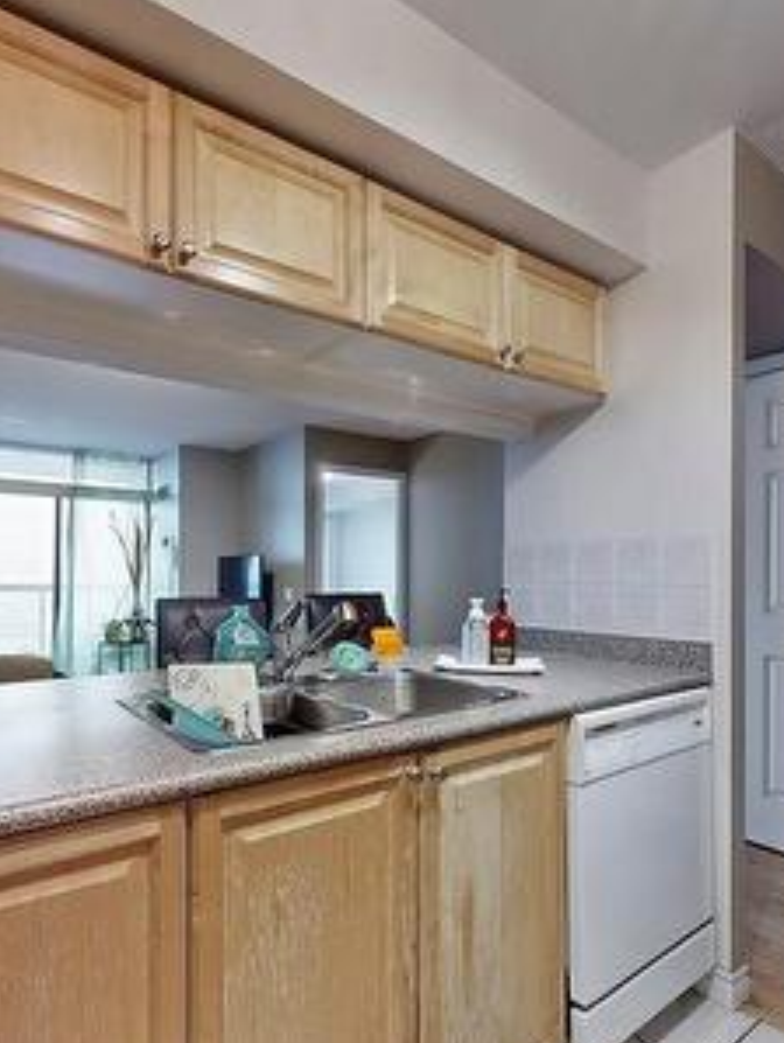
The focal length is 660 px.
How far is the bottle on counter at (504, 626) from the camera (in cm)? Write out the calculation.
Edges: (502, 589), (502, 664)
Real size ≈ 21.7 cm
Size in pixels = 664 - 589 = 75 px
Distance = focal length * real size / size in pixels = 660 * 21.7 / 75 = 191.0 cm
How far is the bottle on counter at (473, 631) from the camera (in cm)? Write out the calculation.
Edges: (474, 596), (473, 665)
Real size ≈ 20.6 cm
Size in pixels = sqrt((474 - 473)^2 + (665 - 596)^2) = 69 px
Distance = focal length * real size / size in pixels = 660 * 20.6 / 69 = 197.0 cm
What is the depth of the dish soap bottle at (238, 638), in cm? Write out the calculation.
Edges: (242, 604), (242, 662)
Real size ≈ 14.9 cm
Size in pixels = 662 - 604 = 58 px
Distance = focal length * real size / size in pixels = 660 * 14.9 / 58 = 169.6 cm
